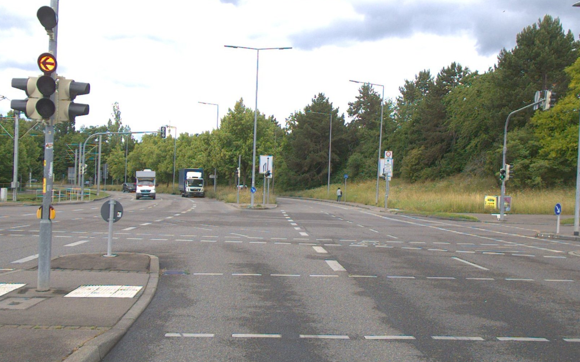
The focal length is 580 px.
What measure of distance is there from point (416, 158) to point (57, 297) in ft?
220

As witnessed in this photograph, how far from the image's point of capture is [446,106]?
68.4m

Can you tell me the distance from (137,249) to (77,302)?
630 centimetres

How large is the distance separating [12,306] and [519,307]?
6.49 m

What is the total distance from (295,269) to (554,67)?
161 ft

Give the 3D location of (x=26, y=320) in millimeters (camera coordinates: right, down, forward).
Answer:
(-2868, 1451, 6254)

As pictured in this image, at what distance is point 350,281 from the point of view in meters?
9.57

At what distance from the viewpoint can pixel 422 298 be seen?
319 inches

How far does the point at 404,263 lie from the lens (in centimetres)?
1201

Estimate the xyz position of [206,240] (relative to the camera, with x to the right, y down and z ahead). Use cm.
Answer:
(-239, 162, 1653)

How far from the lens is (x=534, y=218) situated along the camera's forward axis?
112 ft

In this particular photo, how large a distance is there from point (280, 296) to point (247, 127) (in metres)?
54.4

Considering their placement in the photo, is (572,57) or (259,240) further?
(572,57)

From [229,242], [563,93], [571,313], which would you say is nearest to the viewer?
[571,313]

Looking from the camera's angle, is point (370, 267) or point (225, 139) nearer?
point (370, 267)

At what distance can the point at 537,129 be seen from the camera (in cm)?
5115

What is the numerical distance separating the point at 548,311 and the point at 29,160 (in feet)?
268

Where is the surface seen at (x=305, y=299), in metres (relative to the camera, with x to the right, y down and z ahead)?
(0.20, 1.53, 7.86)

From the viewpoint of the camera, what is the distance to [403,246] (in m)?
15.6

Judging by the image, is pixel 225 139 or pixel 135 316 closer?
pixel 135 316

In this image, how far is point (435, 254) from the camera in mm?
13832

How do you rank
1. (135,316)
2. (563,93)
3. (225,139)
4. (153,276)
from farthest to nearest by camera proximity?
(225,139) > (563,93) > (153,276) > (135,316)

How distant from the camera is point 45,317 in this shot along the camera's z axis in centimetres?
640
